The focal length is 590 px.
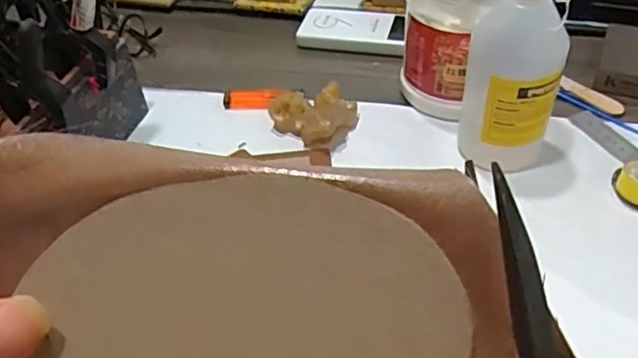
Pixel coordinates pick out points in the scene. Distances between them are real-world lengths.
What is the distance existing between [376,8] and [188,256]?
2.170ft

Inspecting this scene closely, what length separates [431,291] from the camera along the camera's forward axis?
0.466 ft

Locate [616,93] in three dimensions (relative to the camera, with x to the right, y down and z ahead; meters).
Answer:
(0.308, -0.088, 0.615)

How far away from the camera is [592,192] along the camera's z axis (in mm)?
530

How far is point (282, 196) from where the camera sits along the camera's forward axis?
150mm

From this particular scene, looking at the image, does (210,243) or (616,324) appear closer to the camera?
(210,243)

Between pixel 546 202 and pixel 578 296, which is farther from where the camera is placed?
pixel 546 202

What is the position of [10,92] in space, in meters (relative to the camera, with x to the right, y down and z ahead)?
(-0.251, -0.071, 0.483)

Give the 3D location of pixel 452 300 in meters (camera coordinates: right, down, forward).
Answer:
(0.032, 0.029, 0.141)

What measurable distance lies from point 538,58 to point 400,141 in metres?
0.16

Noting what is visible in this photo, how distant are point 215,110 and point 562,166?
1.191 feet

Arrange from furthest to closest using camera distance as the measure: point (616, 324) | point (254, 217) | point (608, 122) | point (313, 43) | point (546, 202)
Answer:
point (313, 43) → point (608, 122) → point (546, 202) → point (616, 324) → point (254, 217)

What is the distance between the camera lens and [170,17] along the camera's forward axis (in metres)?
0.74

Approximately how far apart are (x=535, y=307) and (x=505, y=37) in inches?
15.36

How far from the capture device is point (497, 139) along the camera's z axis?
526mm

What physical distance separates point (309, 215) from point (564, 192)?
1.450ft

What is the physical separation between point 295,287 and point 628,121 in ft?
1.81

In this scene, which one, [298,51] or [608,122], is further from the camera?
[298,51]

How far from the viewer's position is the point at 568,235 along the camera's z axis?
49.3 cm

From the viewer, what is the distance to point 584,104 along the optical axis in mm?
617

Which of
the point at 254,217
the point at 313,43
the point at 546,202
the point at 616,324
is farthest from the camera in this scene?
the point at 313,43

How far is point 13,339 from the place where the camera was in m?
0.15

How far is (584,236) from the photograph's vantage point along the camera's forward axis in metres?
0.49
